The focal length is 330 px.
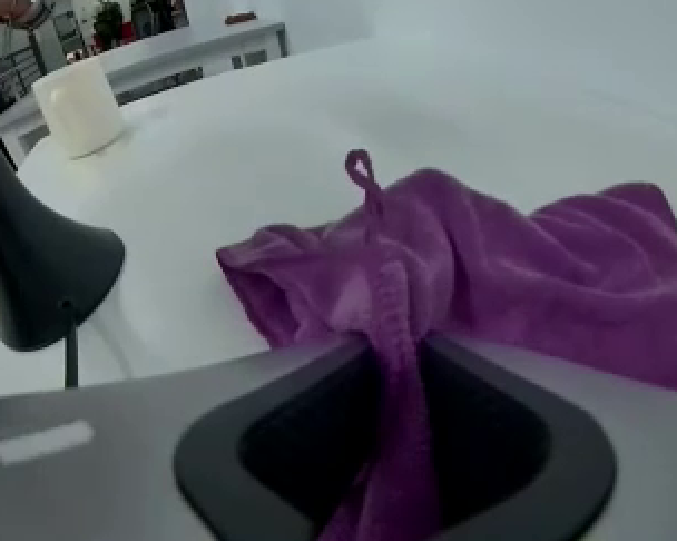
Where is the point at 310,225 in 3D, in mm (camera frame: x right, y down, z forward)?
(-17, -26, 202)

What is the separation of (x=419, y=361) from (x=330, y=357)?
2.9 cm

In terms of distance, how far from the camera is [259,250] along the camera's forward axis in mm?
166

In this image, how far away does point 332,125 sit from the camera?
0.954 feet

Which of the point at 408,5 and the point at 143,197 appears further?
the point at 408,5

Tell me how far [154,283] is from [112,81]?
987 millimetres

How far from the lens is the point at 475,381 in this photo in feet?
0.276

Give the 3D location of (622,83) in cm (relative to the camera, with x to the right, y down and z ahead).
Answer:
(25.1, -15.2, 19.8)

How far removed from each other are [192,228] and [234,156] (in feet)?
0.296

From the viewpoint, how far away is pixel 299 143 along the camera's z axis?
0.905 feet

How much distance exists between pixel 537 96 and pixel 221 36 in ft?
3.278

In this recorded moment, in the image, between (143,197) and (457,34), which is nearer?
(143,197)

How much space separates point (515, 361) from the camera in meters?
0.087

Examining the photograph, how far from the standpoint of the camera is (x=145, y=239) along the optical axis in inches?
8.62

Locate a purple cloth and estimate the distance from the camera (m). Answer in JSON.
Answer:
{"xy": [542, 266], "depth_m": 0.135}

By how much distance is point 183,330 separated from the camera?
0.548ft

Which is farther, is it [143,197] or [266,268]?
[143,197]

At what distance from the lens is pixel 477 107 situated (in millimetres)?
274
